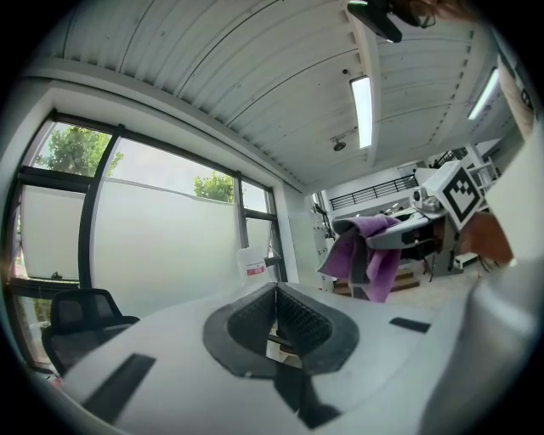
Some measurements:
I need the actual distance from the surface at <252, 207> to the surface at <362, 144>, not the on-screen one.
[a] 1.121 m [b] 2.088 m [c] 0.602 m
b

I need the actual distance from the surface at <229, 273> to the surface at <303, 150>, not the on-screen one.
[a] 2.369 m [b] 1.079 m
a

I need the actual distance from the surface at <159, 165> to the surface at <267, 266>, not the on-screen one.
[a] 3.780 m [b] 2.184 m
b

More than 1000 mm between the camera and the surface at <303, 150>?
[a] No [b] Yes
b

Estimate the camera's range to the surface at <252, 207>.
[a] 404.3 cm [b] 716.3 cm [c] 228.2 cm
c

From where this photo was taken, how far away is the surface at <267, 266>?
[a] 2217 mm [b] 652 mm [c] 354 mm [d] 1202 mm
a

